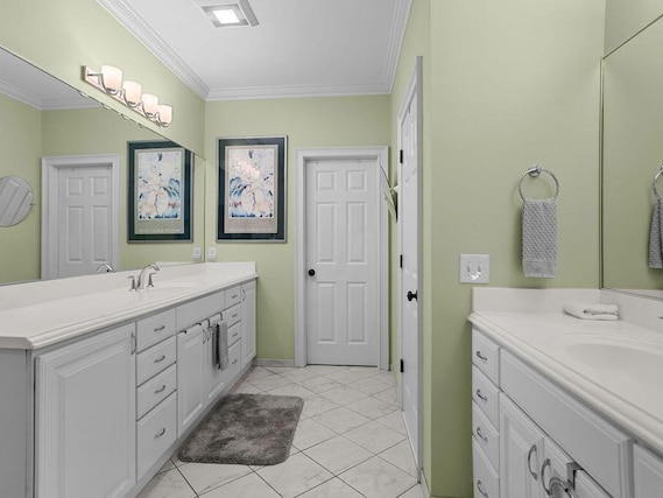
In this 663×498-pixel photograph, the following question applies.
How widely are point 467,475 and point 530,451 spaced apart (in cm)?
69

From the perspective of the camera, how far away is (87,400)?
4.38ft

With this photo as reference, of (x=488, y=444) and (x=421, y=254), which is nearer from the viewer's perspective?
(x=488, y=444)

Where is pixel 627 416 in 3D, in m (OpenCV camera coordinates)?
(0.54, 0.31, 0.69)

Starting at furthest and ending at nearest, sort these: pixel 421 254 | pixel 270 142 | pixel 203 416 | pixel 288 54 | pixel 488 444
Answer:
pixel 270 142 > pixel 288 54 > pixel 203 416 > pixel 421 254 > pixel 488 444

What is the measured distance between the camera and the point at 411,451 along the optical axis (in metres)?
2.13

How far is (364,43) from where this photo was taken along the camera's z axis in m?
2.76

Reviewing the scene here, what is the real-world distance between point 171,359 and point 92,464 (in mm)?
656

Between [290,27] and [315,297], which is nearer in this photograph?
[290,27]

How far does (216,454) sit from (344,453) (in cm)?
73

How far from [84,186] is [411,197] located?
5.99 ft

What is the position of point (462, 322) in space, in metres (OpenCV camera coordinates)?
(0.56, 0.31, 1.59)

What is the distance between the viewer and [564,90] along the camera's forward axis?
156cm

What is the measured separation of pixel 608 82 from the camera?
1520 millimetres

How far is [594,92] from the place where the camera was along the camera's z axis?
1559 millimetres

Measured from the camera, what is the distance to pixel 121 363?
60.3 inches

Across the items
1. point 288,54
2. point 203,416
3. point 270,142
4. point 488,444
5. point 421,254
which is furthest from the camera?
point 270,142

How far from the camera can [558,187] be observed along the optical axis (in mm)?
1555

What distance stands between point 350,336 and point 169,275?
177cm

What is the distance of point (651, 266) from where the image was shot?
134cm

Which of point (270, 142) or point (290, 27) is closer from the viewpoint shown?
point (290, 27)

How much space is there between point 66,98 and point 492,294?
2.30 meters

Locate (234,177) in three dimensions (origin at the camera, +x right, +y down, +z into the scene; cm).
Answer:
(-95, -69, 358)
